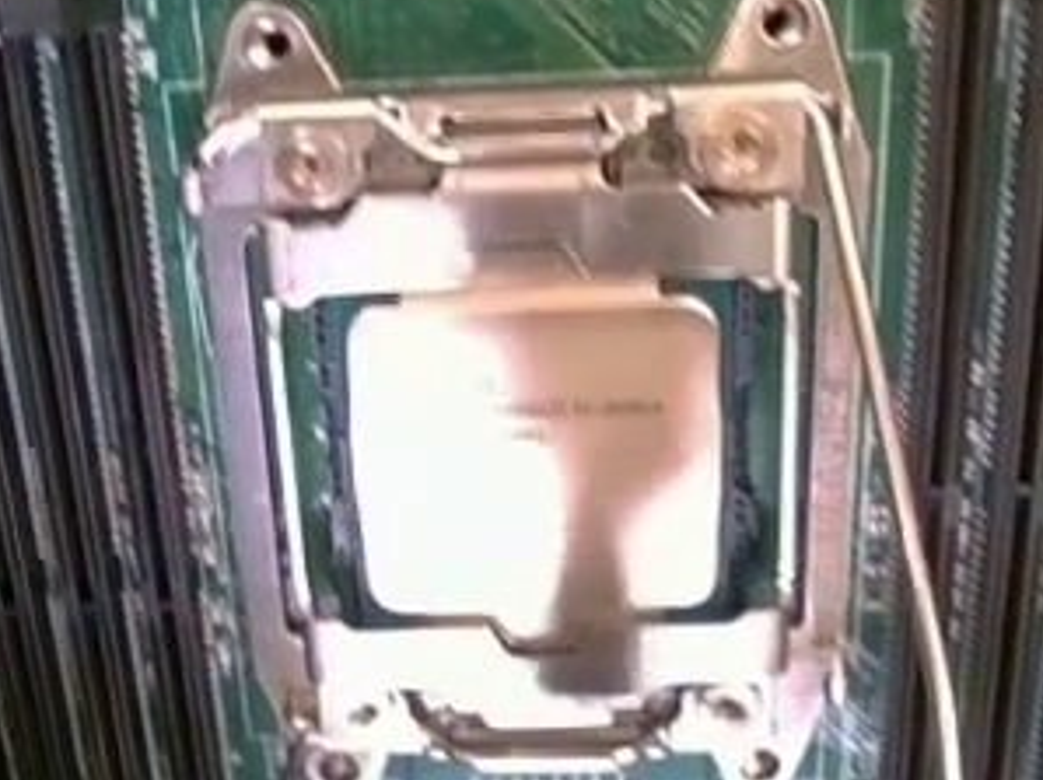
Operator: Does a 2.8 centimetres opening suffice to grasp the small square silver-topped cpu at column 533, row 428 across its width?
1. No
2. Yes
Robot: 1. No
